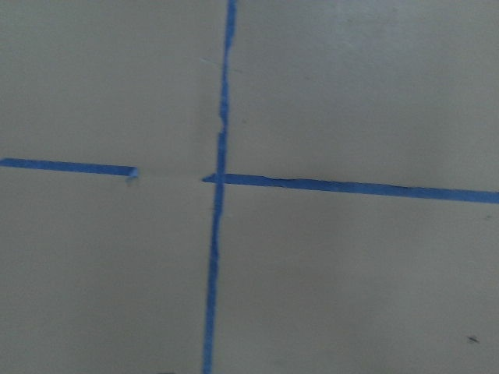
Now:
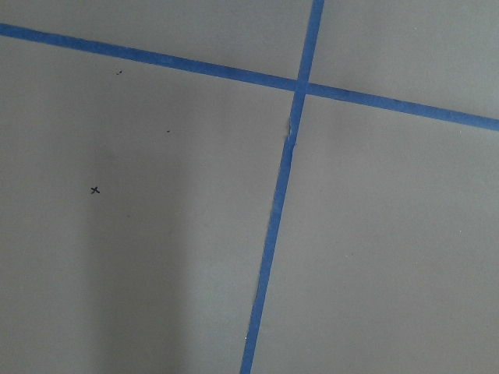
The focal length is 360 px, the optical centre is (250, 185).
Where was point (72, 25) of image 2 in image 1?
[430, 176]
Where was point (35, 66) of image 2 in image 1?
[396, 218]
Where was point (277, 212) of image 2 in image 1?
out of view
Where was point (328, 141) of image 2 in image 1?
out of view
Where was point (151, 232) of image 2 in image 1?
out of view
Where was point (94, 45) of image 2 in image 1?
[454, 192]
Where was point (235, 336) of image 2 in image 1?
out of view
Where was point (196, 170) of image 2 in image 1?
out of view
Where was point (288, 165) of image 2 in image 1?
out of view
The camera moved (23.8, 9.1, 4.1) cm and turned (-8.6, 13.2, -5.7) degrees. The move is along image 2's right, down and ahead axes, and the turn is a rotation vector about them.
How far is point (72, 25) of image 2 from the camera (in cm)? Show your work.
Same point in image 1: (430, 176)
Lens distortion: small
Without the rotation = (430, 176) rotated by (8.6, -13.2, 5.7) degrees = (339, 137)
Shift in x = 339 - 72 = 267 px
Pixels from centre = 339 - 250 = 89 px
Depth = (focal length * move right - pixels from centre * move ahead) / shift = (360 * 23.8 - 89 * 4.1) / 267 = (8568 - 364.9) / 267 = 8203.1 / 267 = 30.7 cm
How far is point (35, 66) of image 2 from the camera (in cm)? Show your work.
Same point in image 1: (396, 218)
Lens distortion: small
Without the rotation = (396, 218) rotated by (8.6, -13.2, 5.7) degrees = (305, 173)
Shift in x = 305 - 35 = 270 px
Pixels from centre = 305 - 250 = 55 px
Depth = (focal length * move right - pixels from centre * move ahead) / shift = (360 * 23.8 - 55 * 4.1) / 270 = (8568 - 225.5) / 270 = 8342.5 / 270 = 30.9 cm
